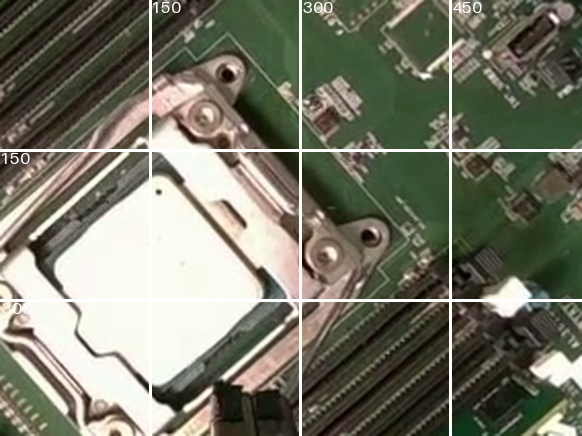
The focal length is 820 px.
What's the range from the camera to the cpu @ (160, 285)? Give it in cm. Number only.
20.5

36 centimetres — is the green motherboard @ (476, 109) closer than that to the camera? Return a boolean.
True

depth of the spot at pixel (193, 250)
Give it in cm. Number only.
20.5

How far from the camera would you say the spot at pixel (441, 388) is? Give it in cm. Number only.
21.7

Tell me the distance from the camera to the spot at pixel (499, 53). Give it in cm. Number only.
21.1

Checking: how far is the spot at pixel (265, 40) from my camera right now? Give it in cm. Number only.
21.0

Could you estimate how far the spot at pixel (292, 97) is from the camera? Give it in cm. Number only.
21.2

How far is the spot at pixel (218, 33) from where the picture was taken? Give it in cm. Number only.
20.8

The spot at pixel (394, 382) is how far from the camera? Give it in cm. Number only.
21.6

